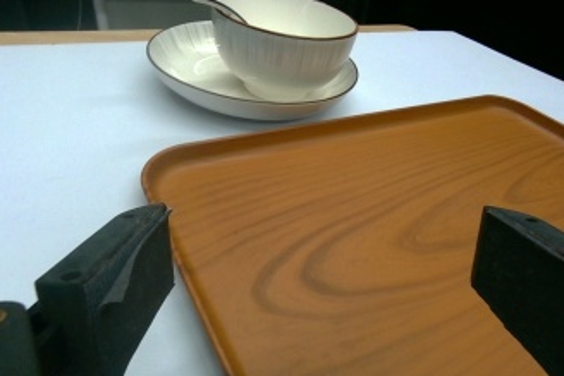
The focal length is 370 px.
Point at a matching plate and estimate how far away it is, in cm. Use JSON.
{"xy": [184, 55], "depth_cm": 34.7}
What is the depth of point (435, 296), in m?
0.193
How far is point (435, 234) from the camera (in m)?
0.229
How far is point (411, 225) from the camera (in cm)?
23.2
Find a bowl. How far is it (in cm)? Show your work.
Pixel: (286, 52)
Opposite edges: (219, 50), (349, 50)
Apparent size = 349 - 219 = 130 px
Physical size: about 9.8 cm
Distance from the camera = focal length * physical size / apparent size = 370 * 9.8 / 130 = 27.9 cm
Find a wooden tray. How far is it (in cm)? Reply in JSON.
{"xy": [329, 210], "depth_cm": 23.1}
